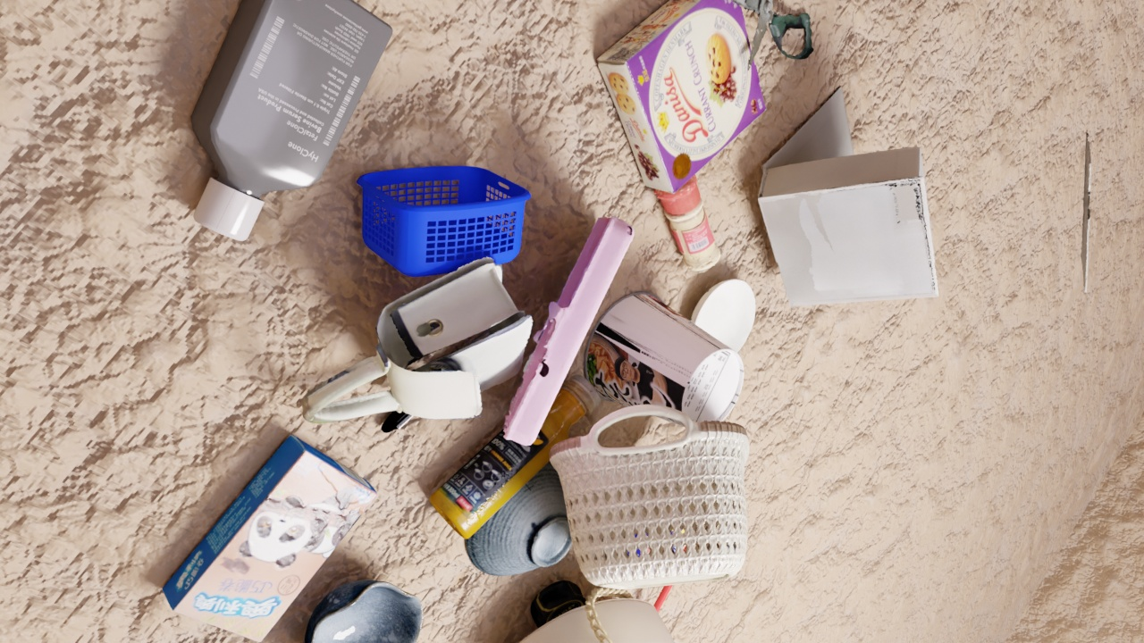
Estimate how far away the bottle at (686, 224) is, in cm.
83.3
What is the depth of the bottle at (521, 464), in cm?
78.1
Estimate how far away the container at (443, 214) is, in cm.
62.1
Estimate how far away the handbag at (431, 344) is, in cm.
62.6
